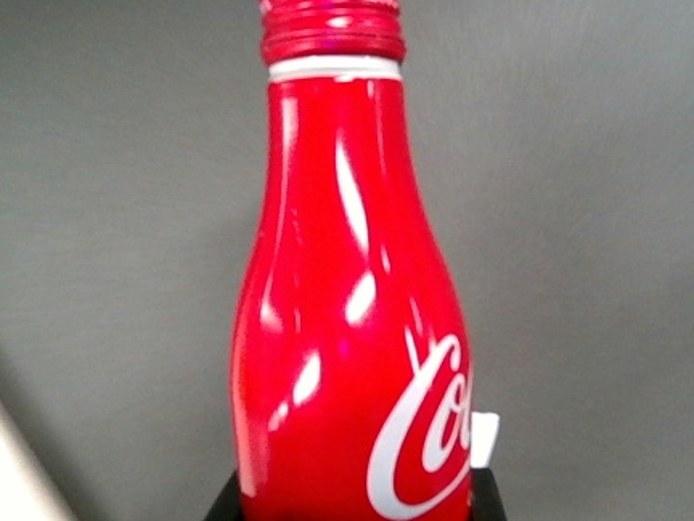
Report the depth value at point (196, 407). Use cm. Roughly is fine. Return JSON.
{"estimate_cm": 26}
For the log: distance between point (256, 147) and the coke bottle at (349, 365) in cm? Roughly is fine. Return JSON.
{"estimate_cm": 16}
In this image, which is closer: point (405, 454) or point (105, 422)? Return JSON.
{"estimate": "point (405, 454)"}
